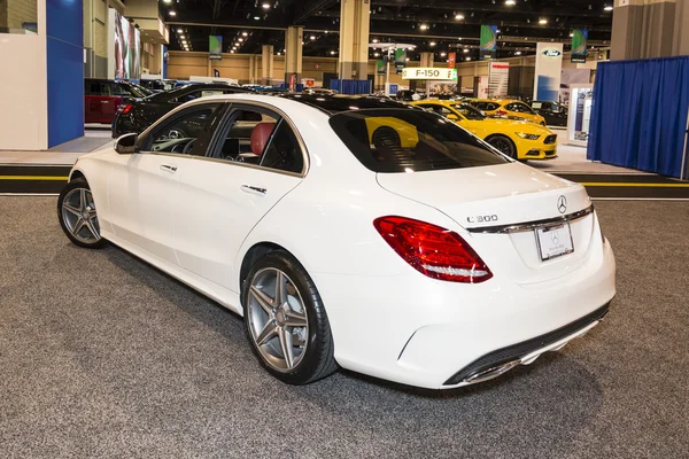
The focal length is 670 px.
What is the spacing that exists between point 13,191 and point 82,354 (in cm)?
637

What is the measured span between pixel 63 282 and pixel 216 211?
194cm

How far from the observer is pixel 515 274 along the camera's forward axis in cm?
288

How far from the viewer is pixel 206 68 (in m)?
77.2

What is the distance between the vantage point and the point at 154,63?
182 feet

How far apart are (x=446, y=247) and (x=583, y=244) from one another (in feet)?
3.03

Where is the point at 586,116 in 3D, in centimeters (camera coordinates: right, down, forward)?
(816, -382, 2252)

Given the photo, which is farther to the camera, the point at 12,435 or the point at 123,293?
the point at 123,293

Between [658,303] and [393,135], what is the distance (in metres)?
2.63

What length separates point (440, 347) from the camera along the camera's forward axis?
2740 millimetres

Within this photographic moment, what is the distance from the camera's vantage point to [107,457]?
9.01ft

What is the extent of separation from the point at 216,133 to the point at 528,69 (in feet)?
198

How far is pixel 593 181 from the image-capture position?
1267 cm

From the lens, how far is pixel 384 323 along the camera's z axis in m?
2.83

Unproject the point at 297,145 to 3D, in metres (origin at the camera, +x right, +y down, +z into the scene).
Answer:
(-0.25, -0.45, 3.58)

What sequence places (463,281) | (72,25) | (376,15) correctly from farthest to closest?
(376,15) > (72,25) > (463,281)

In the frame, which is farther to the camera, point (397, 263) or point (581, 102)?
point (581, 102)

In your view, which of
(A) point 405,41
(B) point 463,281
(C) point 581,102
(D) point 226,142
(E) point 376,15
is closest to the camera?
(B) point 463,281

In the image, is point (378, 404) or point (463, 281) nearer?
point (463, 281)

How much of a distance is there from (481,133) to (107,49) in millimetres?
21147

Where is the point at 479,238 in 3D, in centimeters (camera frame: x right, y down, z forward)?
(57, 4, 282)

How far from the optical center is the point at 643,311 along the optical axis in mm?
4809

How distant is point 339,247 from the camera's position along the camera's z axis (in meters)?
3.00
